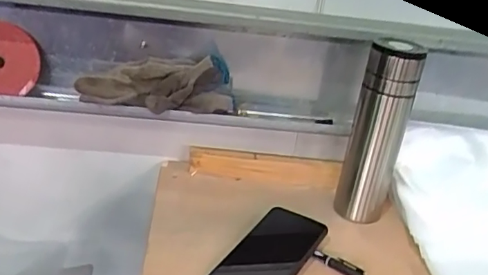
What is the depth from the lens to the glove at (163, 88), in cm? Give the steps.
Edge pixels: (73, 86), (231, 84)
Physical size across the line of sight: about 21.1 cm
Size in pixels = sqrt((231 - 73)^2 + (86 - 84)^2) = 158 px
Focal length: about 510 px
Distance from the camera = focal length * physical size / size in pixels = 510 * 21.1 / 158 = 68.1 cm
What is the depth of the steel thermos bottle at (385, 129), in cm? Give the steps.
Edge pixels: (401, 39), (356, 222)
Physical size across the line of sight: about 25.1 cm
Size in pixels = sqrt((401 - 356)^2 + (222 - 39)^2) = 188 px
Distance from the camera = focal length * physical size / size in pixels = 510 * 25.1 / 188 = 68.1 cm
